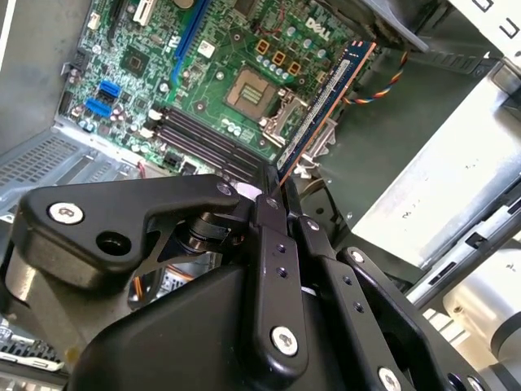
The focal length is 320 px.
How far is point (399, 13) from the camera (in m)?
0.17
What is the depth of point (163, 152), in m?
0.35
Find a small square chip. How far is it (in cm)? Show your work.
Pixel: (134, 61)
Edges: (129, 72), (139, 51)
Span in pixels = sqrt((139 - 129)^2 + (72 - 51)^2) = 23 px
True span ≈ 2.2 cm
Distance from the camera = focal length * true span / span in pixels = 320 * 2.2 / 23 = 30.6 cm
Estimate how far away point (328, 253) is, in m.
0.11
